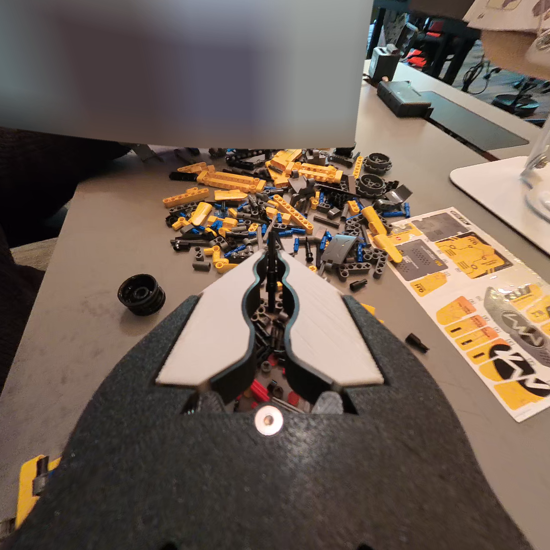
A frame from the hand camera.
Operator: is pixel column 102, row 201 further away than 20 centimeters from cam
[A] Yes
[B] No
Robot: A
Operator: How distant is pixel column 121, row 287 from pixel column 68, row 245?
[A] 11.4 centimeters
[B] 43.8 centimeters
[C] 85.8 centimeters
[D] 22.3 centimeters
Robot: A
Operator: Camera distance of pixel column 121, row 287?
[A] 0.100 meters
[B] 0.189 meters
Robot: B
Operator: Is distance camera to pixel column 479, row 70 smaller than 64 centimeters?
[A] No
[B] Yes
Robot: A
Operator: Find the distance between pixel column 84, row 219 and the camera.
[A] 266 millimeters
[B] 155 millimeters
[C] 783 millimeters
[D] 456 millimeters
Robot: A
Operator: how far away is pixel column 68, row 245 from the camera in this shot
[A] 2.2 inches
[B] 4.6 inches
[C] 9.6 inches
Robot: C
